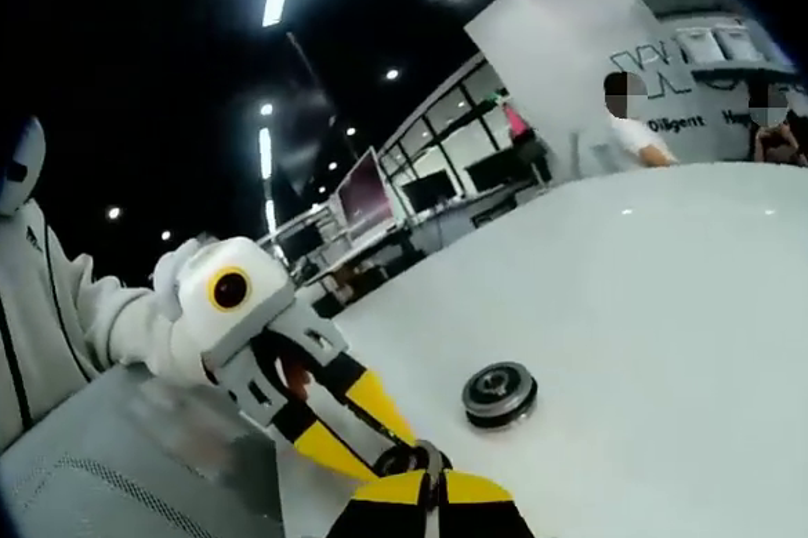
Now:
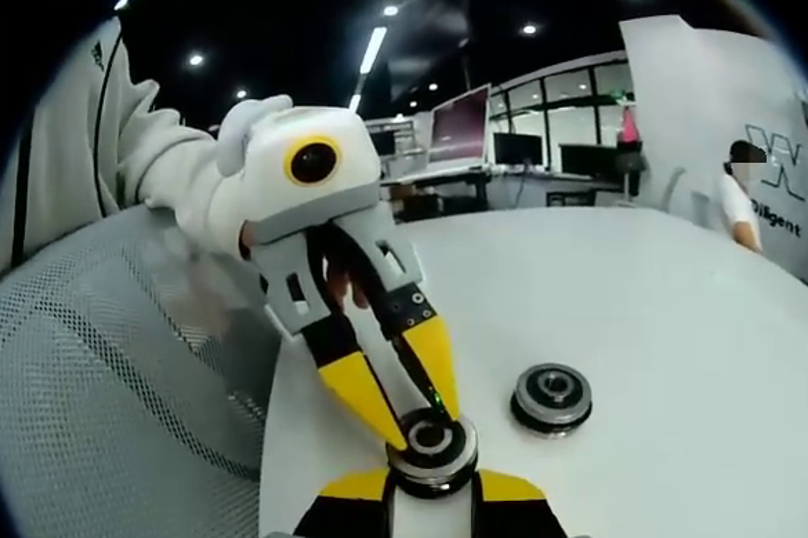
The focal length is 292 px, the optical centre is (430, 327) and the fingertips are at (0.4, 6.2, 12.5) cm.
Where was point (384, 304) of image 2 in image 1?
[326, 377]
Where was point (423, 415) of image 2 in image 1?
[390, 454]
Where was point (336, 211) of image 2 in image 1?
[265, 320]
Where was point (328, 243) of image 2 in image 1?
[271, 347]
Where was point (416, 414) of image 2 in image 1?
[385, 455]
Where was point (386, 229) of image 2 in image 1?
[307, 319]
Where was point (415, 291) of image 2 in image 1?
[345, 358]
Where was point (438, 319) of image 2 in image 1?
[369, 372]
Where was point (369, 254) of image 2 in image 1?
[302, 343]
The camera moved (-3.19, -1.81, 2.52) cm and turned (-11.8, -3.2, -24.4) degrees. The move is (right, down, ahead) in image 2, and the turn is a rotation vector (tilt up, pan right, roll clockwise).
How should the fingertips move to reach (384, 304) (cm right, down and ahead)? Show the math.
In image 1: (326, 377)
Lens distortion: too large to triangulate
Depth by eye ≈ 13.7 cm
Right of the camera = (x − centre x) × depth / focal length = (384 − 430) × 13.7 / 292 = -2.2 cm
Down from the camera = (y − centre y) × depth / focal length = (304 − 327) × 13.7 / 292 = -1.1 cm
From the fingertips = (right, down, depth) − fingertips = (-2.2, -1.1, 13.7) − (0.4, 6.2, 12.5) = (-2.6, -7.3, 1.2) cm
Between the fingers? no
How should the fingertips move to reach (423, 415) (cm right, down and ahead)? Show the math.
In image 1: (390, 454)
Lens distortion: too large to triangulate
Depth by eye ≈ 13.2 cm
Right of the camera ≈ -0.3 cm
Down from the camera ≈ 4.2 cm
From the fingertips = (right, down, depth) − fingertips = (-0.3, 4.2, 13.2) − (0.4, 6.2, 12.5) = (-0.7, -2.0, 0.7) cm
Between the fingers? no
